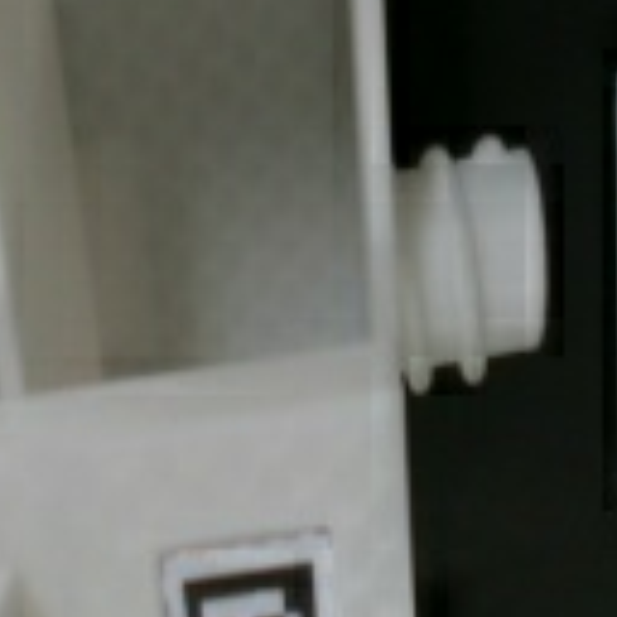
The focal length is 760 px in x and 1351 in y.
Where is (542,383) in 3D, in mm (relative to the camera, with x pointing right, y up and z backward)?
(53, -9, -169)

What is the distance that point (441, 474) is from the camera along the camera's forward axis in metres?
0.173

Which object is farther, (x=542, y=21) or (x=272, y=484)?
(x=542, y=21)

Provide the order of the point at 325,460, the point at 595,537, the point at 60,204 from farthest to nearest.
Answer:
the point at 595,537
the point at 60,204
the point at 325,460

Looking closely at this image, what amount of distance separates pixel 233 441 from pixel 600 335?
9.6 centimetres

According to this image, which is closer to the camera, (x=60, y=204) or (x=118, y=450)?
(x=118, y=450)

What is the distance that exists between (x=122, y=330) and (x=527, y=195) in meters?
0.085

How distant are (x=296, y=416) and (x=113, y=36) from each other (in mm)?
69

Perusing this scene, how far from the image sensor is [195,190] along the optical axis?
0.157 meters

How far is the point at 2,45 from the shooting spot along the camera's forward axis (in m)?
0.124

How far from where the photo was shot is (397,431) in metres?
0.108

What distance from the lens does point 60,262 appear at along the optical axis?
143 millimetres

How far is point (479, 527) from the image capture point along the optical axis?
175 mm

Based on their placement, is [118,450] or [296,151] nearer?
[118,450]

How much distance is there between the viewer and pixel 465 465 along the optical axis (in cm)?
17.2

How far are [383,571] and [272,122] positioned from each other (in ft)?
0.207

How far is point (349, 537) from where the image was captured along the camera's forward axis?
4.36 inches

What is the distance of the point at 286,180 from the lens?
15.6 cm

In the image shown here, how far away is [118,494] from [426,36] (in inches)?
3.26

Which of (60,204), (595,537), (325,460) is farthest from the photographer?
(595,537)

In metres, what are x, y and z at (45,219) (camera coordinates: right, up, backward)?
(-0.046, 0.009, -0.138)

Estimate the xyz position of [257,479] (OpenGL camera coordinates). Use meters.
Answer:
(-0.007, -0.014, -0.110)
